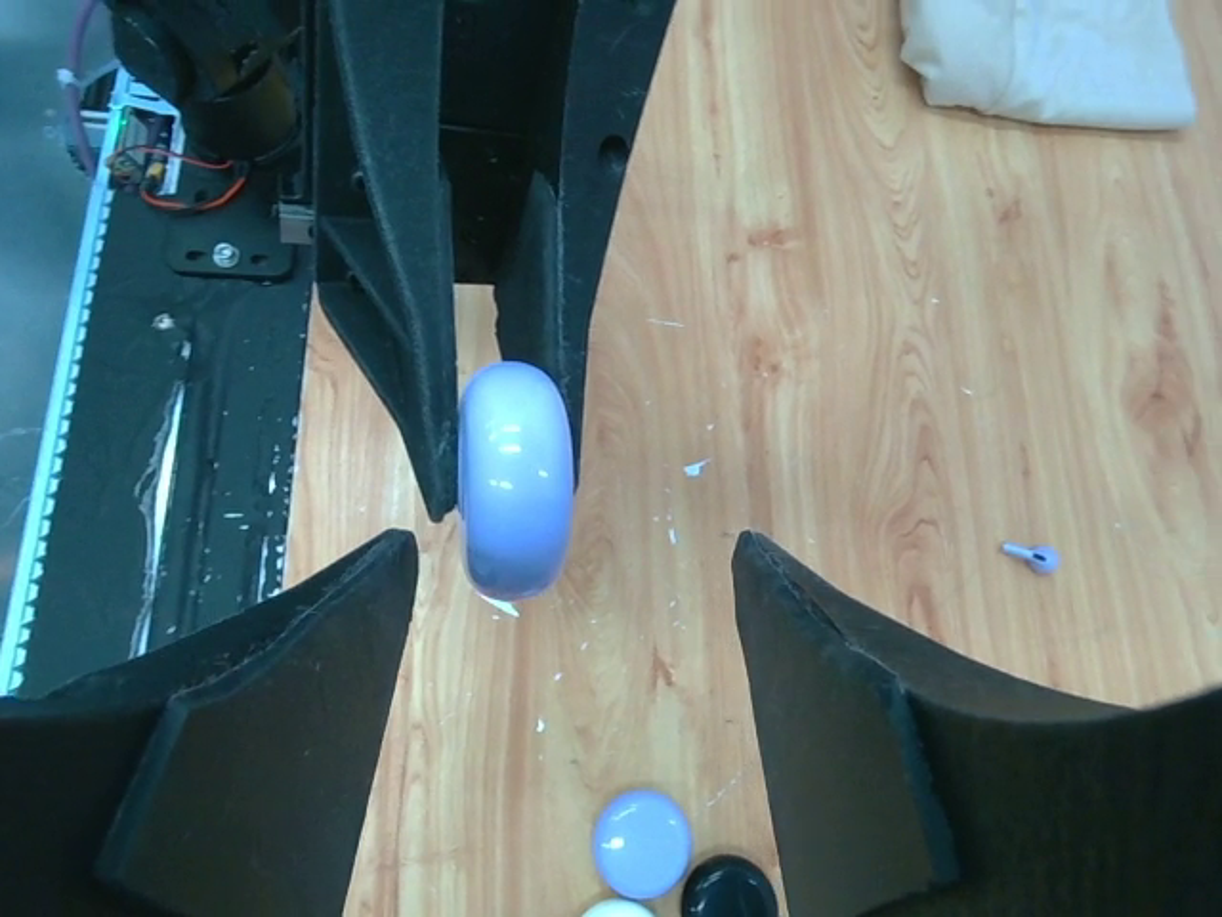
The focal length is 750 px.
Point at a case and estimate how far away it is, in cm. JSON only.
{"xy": [516, 478], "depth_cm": 13.6}
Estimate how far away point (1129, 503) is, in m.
0.472
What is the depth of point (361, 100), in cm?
14.2
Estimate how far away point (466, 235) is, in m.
0.203
